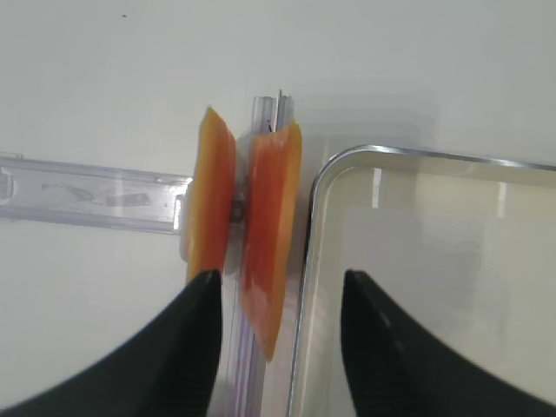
Locate the tomato slice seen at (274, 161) relative to the gripper fingertips. Express the answer as x, y, z in inches on the camera axes x right, y down, z forward. -> (-0.1, -1.6, 2.2)
